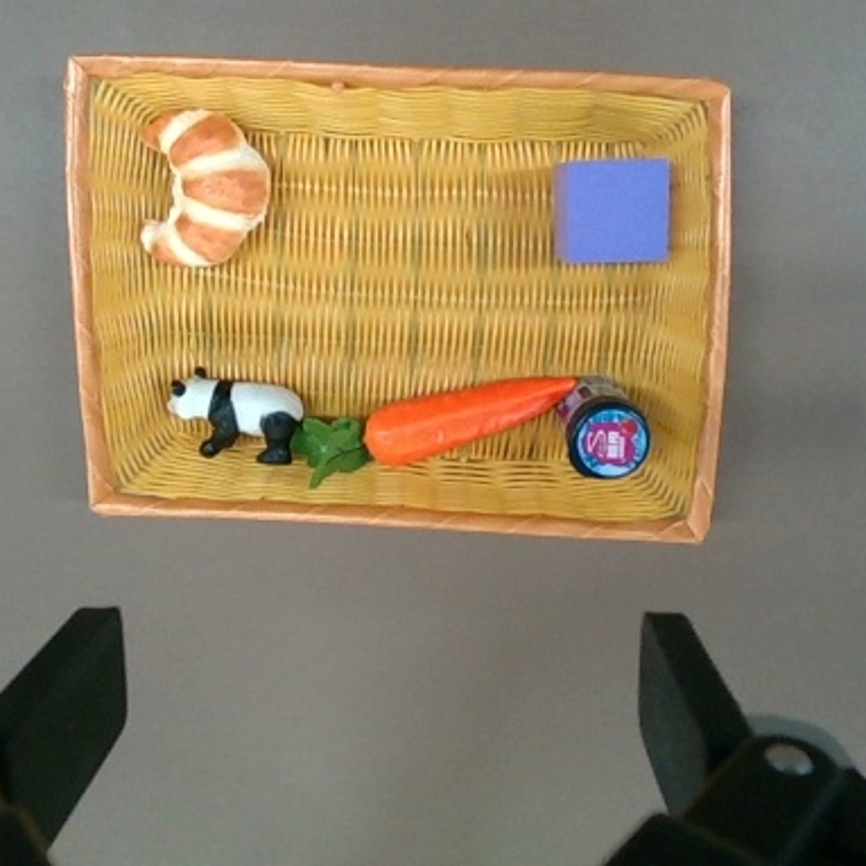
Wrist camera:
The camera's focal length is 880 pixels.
left/right shift for the orange-and-white striped croissant-shaped toy seen at column 220, row 175 (millimeters; use signs: + is right)	-123
Up/down to aim the fingers at the basket seen at column 401, row 276 (camera frame)	up
the orange-and-white striped croissant-shaped toy seen at column 220, row 175 forward separation from the jaw tips along the tool axis (millimeters)	383
the basket seen at column 401, row 276 forward distance from tips along the tool axis (millimeters)	433
